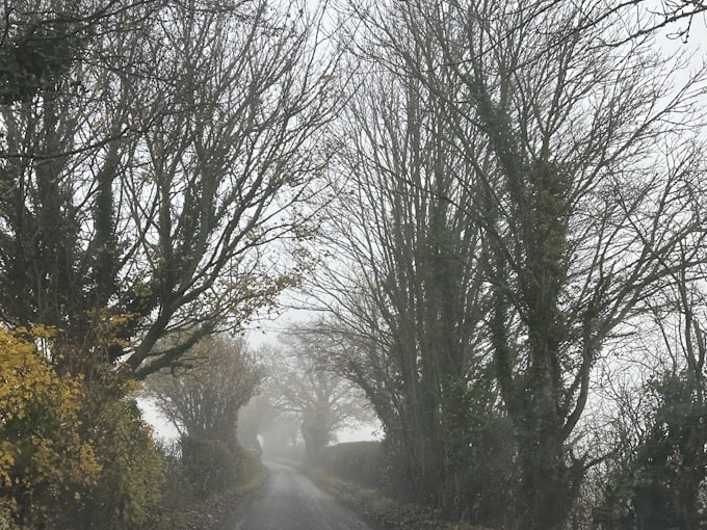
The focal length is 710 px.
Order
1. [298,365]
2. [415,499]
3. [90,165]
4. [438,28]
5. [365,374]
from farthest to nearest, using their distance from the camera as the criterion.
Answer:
[298,365] > [365,374] > [415,499] > [438,28] > [90,165]

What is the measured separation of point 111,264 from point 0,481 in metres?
7.19

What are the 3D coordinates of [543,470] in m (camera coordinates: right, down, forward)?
(2.92, 3.17, 11.35)

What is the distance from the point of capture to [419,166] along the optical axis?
17.1 meters

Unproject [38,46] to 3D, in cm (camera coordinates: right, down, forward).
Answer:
(-320, -223, 701)

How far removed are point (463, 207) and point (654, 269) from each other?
4171mm

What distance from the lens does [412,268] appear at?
17.9 m

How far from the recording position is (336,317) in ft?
74.7

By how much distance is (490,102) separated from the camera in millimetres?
12261

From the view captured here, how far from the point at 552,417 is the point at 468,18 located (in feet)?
23.2

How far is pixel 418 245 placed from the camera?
17.4 meters

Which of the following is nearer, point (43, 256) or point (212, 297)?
point (43, 256)

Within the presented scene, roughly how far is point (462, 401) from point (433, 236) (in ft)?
12.1

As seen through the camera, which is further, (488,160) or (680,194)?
(488,160)

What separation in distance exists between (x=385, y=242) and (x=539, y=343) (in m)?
7.61

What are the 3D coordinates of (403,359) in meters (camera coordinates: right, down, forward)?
(1.32, 2.49, 19.18)

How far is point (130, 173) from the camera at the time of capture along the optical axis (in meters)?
13.2

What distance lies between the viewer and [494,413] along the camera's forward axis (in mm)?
15735

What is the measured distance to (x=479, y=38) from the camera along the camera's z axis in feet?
42.9

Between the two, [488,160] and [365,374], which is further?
[365,374]

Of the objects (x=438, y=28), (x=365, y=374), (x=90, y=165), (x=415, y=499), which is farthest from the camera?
(x=365, y=374)

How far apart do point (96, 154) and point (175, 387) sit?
17432mm

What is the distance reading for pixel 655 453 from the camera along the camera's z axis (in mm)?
8768
